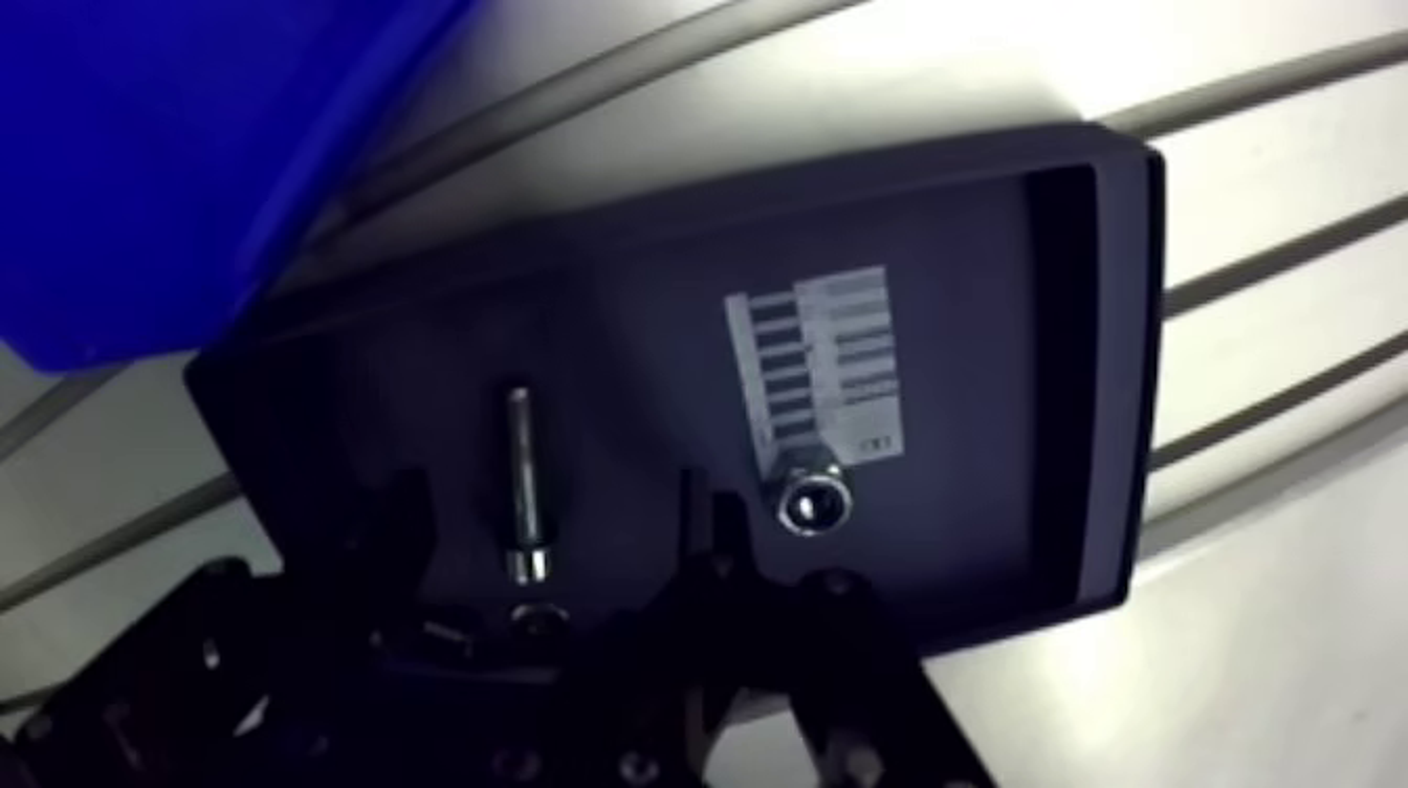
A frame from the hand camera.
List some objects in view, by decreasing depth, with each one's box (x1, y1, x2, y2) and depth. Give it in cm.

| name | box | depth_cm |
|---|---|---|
| black plastic tray | [189, 126, 1163, 652] | 17.0 |
| blue plastic bin | [0, 0, 471, 371] | 14.8 |

